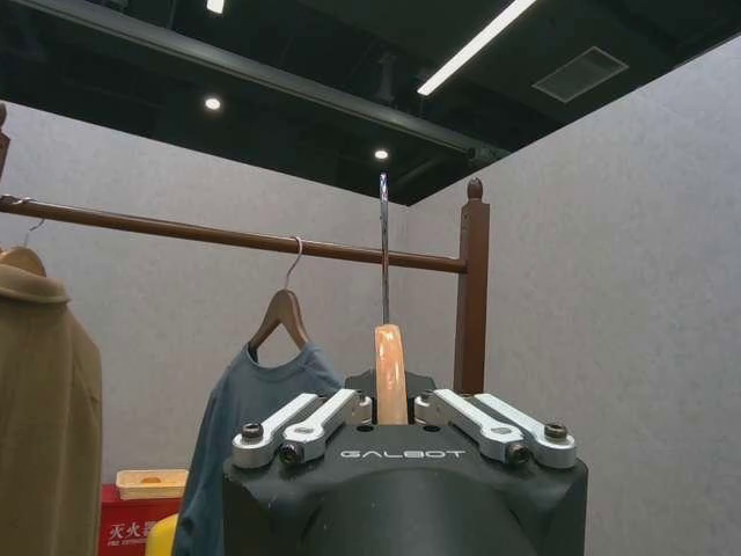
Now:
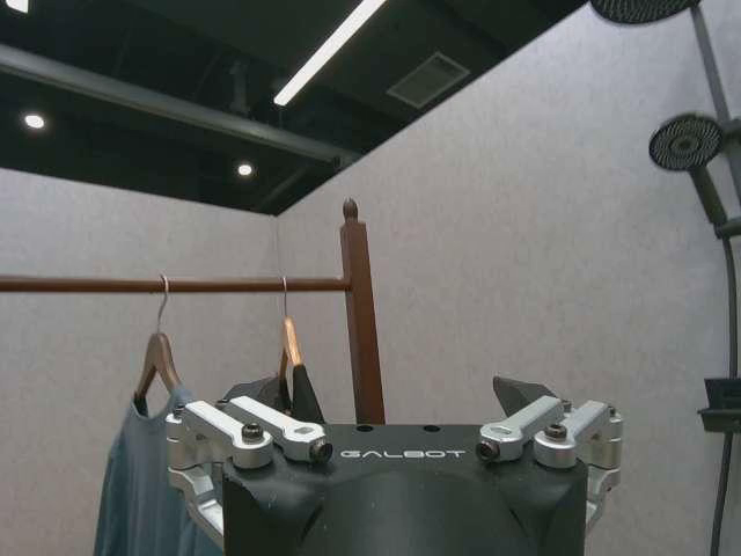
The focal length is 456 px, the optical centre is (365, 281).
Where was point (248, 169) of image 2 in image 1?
[384, 154]
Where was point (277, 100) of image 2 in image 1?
[421, 90]
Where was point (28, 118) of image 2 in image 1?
[208, 102]
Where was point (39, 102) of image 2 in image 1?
[217, 88]
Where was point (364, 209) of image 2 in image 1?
[493, 210]
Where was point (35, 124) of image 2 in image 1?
[212, 106]
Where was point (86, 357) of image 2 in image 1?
[240, 311]
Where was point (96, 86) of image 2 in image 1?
[265, 76]
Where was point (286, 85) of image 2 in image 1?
[432, 76]
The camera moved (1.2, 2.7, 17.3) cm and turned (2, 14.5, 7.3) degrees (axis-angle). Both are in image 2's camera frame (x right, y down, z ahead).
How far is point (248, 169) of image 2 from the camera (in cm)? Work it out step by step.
In image 1: (384, 154)
Lens distortion: small
Corrected for the turn = (384, 154) rotated by (-2, -14.5, -7.3) degrees = (252, 174)
Shift in y = 174 − 169 = 5 px, too small to triangulate
Depth by eye ≈ 568.6 cm
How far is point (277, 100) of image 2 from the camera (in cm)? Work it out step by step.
In image 1: (421, 90)
Lens distortion: small
Corrected for the turn = (421, 90) rotated by (-2, -14.5, -7.3) degrees = (282, 109)
Shift in y = 109 − 100 = 9 px, too small to triangulate
Depth by eye ≈ 398.1 cm
